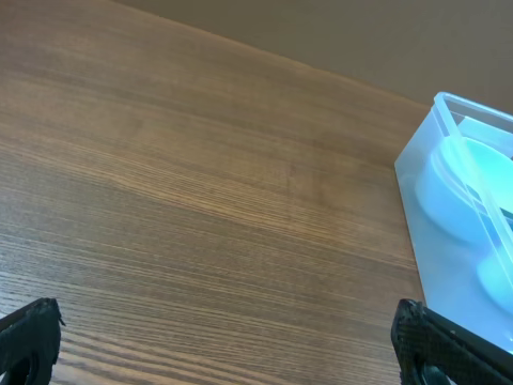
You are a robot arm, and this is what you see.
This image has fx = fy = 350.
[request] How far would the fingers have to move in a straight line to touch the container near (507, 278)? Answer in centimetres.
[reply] 23.0 cm
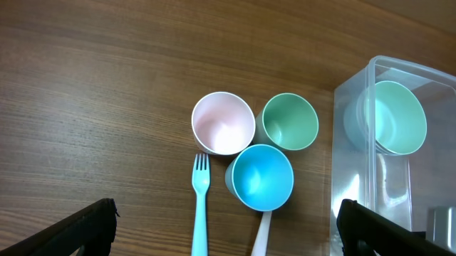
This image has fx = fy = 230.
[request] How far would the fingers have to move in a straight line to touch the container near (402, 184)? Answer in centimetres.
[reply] 44.8 cm
